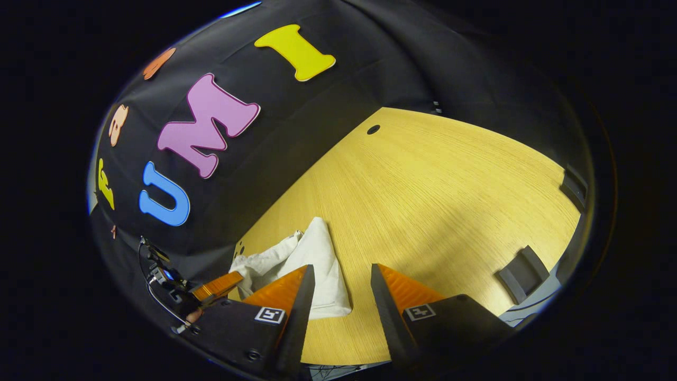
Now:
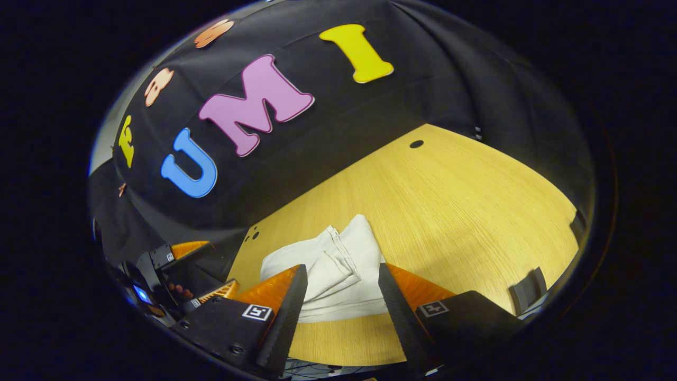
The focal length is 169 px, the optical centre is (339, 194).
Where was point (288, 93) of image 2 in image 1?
[234, 107]
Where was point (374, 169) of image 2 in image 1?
[334, 164]
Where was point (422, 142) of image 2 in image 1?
[378, 126]
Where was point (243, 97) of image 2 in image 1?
[193, 120]
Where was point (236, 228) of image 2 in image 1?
[224, 246]
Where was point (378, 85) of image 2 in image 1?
[323, 80]
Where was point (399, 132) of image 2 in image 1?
[355, 121]
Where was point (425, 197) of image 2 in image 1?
[384, 183]
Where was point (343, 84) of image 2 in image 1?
[286, 86]
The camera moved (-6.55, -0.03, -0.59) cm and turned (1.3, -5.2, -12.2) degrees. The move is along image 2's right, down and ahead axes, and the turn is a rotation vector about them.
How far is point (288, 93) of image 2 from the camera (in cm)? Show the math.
Same point in image 1: (234, 107)
Lens distortion: too large to triangulate
Estimated depth ≈ 45.6 cm
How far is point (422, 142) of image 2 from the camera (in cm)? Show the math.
Same point in image 1: (378, 126)
Lens distortion: too large to triangulate
Estimated depth ≈ 53.9 cm
